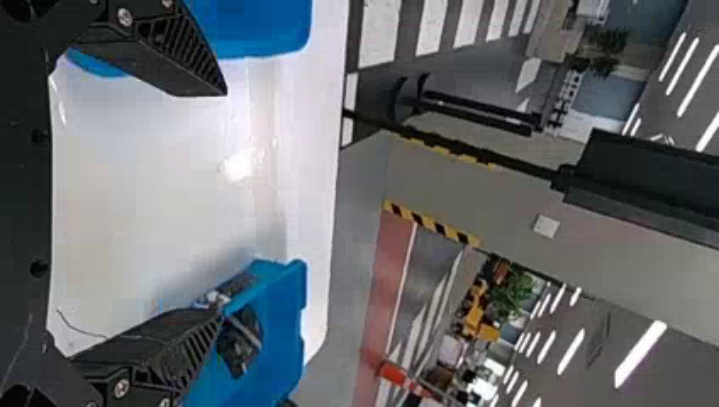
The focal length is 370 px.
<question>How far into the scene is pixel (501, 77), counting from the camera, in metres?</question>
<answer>4.925 m.</answer>
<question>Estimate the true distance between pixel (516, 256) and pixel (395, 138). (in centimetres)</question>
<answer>119.1 cm.</answer>
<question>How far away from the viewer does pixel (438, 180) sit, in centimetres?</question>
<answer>264.7 cm.</answer>
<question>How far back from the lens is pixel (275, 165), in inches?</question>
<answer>21.5 in.</answer>
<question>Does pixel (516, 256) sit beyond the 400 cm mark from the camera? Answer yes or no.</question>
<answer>No.</answer>
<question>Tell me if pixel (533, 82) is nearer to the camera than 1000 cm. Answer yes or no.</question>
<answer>Yes.</answer>
